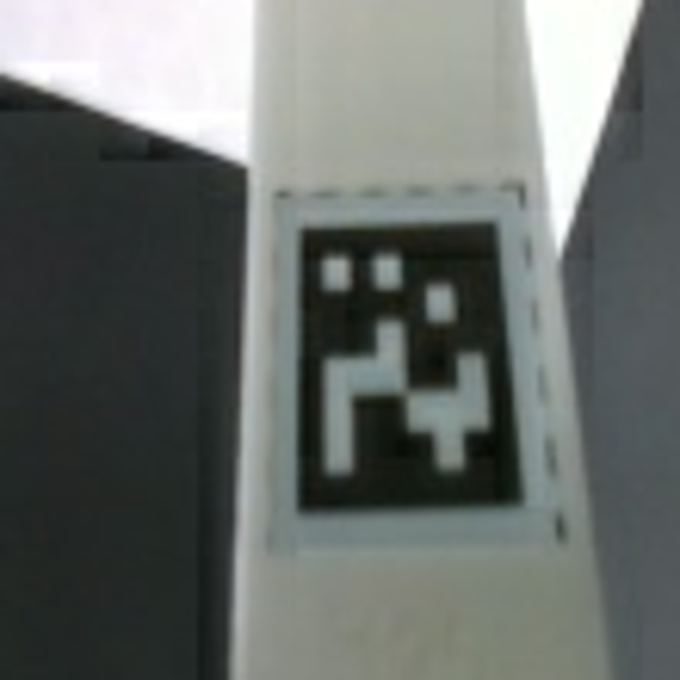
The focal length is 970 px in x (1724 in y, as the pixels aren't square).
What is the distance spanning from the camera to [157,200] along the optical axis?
223 mm

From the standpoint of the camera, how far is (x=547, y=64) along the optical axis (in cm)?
18.0

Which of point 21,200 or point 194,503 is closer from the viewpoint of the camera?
point 21,200

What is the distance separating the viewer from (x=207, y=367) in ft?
0.791

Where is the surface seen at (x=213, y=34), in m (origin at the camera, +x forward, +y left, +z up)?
(0.176, 0.023, 0.031)

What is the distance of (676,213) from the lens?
0.228 metres

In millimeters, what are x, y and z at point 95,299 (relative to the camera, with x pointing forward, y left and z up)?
(233, 58, 5)

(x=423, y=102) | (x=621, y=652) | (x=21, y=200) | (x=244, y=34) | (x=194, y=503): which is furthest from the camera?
(x=621, y=652)

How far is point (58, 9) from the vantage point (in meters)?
0.173

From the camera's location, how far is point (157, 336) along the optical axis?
0.237 meters

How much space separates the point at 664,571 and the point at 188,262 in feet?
0.464

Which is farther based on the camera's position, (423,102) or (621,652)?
(621,652)

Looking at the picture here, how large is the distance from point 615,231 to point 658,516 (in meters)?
0.058

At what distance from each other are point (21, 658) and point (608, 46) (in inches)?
7.44

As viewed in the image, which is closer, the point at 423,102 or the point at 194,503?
the point at 423,102

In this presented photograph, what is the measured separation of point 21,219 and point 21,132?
0.013m

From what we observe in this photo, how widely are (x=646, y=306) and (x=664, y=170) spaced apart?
2.2cm

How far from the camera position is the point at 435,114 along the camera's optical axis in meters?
0.095

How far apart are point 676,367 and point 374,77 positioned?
170 mm

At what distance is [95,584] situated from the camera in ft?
0.879

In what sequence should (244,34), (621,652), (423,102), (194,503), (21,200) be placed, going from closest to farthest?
(423,102), (244,34), (21,200), (194,503), (621,652)

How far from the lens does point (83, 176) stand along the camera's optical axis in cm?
22.0

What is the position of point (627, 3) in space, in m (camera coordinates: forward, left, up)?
(0.176, -0.052, 0.034)
